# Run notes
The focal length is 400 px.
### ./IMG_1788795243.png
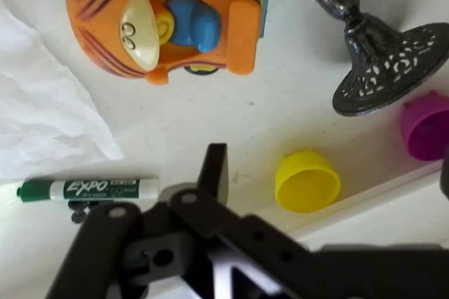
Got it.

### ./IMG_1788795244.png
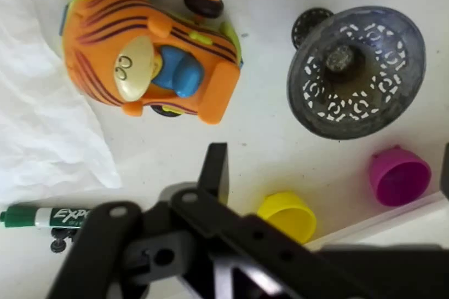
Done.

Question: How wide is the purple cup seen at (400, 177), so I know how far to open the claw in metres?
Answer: Roughly 0.059 m.

